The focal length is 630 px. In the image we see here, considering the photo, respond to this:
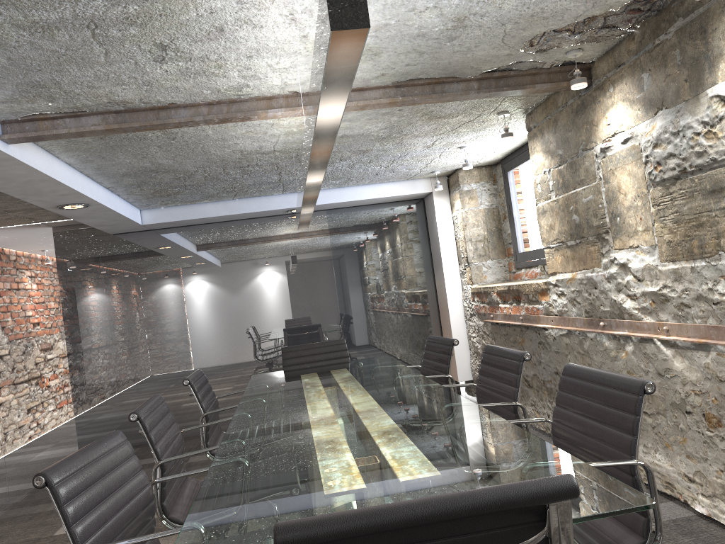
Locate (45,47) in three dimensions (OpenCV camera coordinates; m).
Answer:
(-1.11, -0.78, 2.19)

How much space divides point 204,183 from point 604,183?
118 inches

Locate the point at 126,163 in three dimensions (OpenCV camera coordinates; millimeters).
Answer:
(-1477, -680, 3927)

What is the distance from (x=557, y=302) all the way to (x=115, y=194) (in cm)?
333

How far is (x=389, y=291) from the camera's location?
6.26 meters

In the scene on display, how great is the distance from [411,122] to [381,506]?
320 cm

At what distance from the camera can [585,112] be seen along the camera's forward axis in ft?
10.8

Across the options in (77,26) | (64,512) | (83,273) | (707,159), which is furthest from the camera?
(83,273)

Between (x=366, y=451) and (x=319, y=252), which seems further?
(x=319, y=252)

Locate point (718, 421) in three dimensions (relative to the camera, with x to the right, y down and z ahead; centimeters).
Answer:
(144, 60, 254)

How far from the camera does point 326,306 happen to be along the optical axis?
6.21 meters

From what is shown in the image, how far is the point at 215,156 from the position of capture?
4066 millimetres

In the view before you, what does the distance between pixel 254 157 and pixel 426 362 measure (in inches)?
70.0

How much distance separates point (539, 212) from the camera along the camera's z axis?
3999 mm

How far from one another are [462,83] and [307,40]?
1.02m

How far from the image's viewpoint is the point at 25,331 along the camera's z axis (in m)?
5.04

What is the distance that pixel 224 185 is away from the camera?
5.06m

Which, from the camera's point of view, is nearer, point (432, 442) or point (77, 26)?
point (432, 442)

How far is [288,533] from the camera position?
921mm

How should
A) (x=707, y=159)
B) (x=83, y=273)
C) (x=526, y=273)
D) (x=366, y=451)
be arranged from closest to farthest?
(x=366, y=451), (x=707, y=159), (x=526, y=273), (x=83, y=273)

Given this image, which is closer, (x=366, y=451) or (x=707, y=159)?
(x=366, y=451)

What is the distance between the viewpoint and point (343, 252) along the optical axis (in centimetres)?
623

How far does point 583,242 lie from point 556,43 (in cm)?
113
